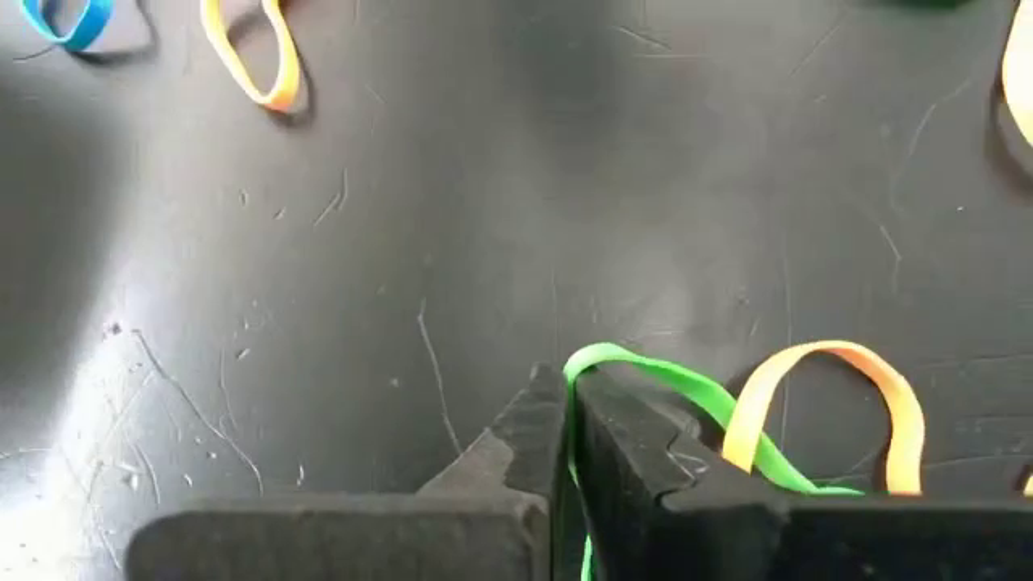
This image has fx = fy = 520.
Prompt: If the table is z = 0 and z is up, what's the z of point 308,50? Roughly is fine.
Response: Its height is 0.00 m.

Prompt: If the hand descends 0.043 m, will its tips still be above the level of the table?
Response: no

